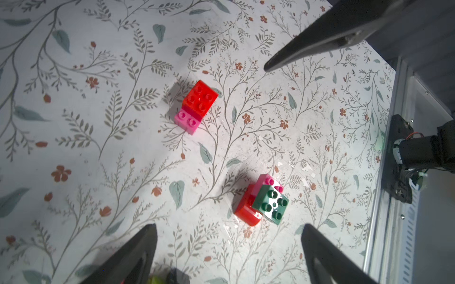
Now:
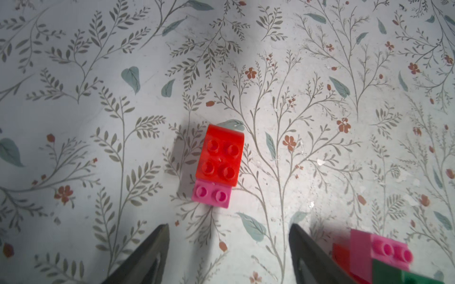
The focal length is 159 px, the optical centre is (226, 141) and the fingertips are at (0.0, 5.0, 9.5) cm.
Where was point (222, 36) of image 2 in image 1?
[229, 34]
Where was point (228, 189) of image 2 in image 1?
[198, 121]
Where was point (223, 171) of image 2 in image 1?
[199, 105]
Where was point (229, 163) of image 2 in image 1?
[204, 103]
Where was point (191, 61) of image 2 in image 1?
[202, 40]
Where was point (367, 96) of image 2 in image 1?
[306, 114]
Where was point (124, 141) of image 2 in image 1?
[141, 68]
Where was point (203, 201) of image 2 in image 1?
[181, 121]
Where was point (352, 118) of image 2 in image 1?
[291, 122]
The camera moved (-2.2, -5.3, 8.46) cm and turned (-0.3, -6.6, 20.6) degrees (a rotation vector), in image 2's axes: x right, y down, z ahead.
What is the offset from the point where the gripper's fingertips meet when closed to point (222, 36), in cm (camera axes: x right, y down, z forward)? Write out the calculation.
Same point in image 1: (229, 34)
Lens distortion: small, but non-square pixels can throw off triangulation
Estimated depth ≈ 20.2 cm
Right of the camera ≈ -0.5 cm
Down from the camera ≈ -12.5 cm
Offset = (right, down, depth) − fingertips = (-0.5, -12.5, 20.2) − (0.0, 5.0, 9.5) = (-0.5, -17.5, 10.7) cm
Is that point where the fingertips would close? no
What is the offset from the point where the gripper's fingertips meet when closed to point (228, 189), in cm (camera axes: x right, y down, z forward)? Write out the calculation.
Same point in image 1: (198, 121)
Lens distortion: small, but non-square pixels can throw off triangulation
Estimated depth ≈ 13.2 cm
Right of the camera ≈ 0.1 cm
Down from the camera ≈ 3.8 cm
Offset = (right, down, depth) − fingertips = (0.1, 3.8, 13.2) − (0.0, 5.0, 9.5) = (0.1, -1.2, 3.7) cm
Is that point where the fingertips would close? no
